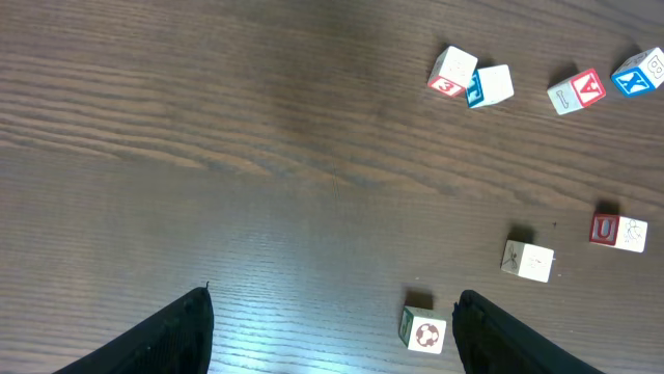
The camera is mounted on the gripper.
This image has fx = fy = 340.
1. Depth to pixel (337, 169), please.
31.8cm
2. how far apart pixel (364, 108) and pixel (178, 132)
17.2cm
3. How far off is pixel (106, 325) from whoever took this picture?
29.1cm
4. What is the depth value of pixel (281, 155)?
31.2cm
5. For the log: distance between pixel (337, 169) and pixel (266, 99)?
9.3cm
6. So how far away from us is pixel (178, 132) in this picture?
30.3cm
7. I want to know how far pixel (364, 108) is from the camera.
32.3cm
